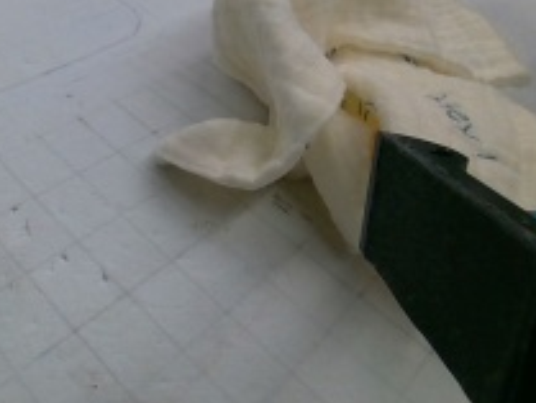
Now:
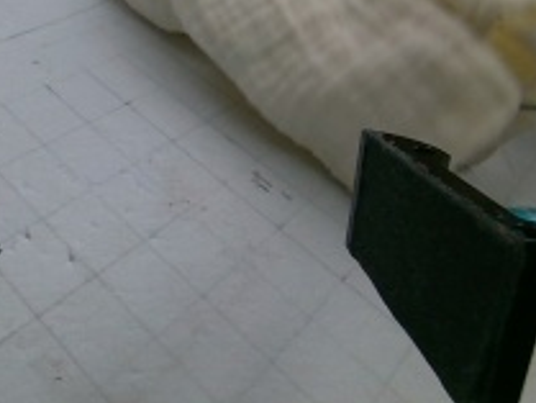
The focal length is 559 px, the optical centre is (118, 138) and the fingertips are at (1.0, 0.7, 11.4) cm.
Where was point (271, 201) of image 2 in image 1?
[291, 222]
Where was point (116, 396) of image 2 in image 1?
out of view
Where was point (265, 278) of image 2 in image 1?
[285, 295]
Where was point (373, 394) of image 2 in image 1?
out of view
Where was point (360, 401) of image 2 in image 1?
out of view
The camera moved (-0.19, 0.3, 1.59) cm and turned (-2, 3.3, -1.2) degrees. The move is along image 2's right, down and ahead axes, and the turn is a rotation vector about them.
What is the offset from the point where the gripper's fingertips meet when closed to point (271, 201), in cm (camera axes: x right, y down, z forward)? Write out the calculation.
Same point in image 1: (291, 222)
Lens distortion: small
Corrected for the turn = (291, 222) rotated by (2, -3.3, 1.2) degrees = (254, 204)
Shift in x = 254 - 271 = -17 px
Pixels from centre = 254 - 118 = 136 px
Depth = (focal length · move right - pixels from centre · move ahead) / shift = (559 · (-0.19) - 136 · 1.59) / (-17) = (-106.21 - 216.24) / (-17) = -322.45 / (-17) = 19.0 cm
Right of the camera = (x - centre x) · depth / focal length = (271 - 118) · 19.0 / 559 = 5.2 cm
Down from the camera = (y - centre y) · depth / focal length = (201 - 138) · 19.0 / 559 = 2.1 cm
Offset = (right, down, depth) - fingertips = (5.2, 2.1, 19.0) - (1.0, 0.7, 11.4) = (4.2, 1.4, 7.6) cm
Between the fingers? no
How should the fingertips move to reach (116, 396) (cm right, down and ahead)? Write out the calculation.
Same point in image 1: out of view, so can't triangulate
Depth by eye ≈ 13.1 cm
Right of the camera = (x - centre x) · depth / focal length = (116 - 118) · 13.1 / 559 = 0.0 cm
Down from the camera = (y - centre y) · depth / focal length = (396 - 138) · 13.1 / 559 = 6.0 cm
Offset = (right, down, depth) - fingertips = (0.0, 6.0, 13.1) - (1.0, 0.7, 11.4) = (-1.0, 5.3, 1.7) cm
Between the fingers? no
